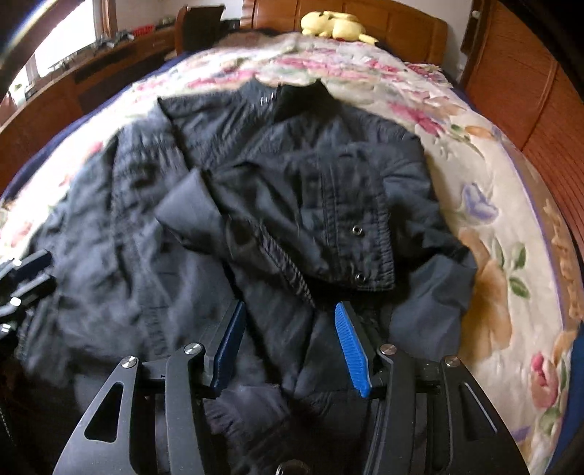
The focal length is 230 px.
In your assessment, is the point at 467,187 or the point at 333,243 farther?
the point at 467,187

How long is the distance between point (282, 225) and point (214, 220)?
0.047 meters

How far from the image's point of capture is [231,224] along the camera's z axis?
0.146 metres

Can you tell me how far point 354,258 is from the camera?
0.515ft

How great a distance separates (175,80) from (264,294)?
0.774 meters

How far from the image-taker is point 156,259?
165 mm

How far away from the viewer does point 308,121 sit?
295 mm

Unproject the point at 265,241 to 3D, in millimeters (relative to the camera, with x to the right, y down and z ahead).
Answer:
(-16, -5, 146)

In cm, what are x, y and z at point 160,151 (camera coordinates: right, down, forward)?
(-16.9, -12.7, 24.1)

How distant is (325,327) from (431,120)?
53.4 centimetres

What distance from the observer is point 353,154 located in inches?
10.15

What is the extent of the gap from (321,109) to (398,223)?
0.242 metres

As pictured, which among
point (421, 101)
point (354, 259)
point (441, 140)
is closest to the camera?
point (354, 259)

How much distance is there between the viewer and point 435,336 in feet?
0.443

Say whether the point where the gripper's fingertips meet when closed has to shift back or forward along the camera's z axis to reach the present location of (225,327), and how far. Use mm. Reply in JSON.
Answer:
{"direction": "back", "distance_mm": 44}

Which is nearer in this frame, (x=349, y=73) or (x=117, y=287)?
(x=117, y=287)

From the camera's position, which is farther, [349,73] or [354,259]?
[349,73]

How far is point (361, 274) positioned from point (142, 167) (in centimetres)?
27.1

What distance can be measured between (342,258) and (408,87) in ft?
2.452

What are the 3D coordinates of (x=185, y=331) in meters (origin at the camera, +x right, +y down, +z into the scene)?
(-0.068, 0.054, 0.129)

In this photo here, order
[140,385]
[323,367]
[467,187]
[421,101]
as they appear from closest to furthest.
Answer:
[140,385] < [323,367] < [467,187] < [421,101]

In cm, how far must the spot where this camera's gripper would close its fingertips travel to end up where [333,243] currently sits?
5.8

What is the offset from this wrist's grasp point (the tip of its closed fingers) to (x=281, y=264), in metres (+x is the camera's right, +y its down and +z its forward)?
(-0.006, -0.026, 0.017)

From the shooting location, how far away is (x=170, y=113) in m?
0.282

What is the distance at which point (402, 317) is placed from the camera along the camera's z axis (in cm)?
15.4

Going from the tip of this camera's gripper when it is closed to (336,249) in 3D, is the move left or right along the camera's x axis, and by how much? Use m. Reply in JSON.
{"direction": "right", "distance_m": 0.032}

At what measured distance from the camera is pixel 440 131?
1.183 ft
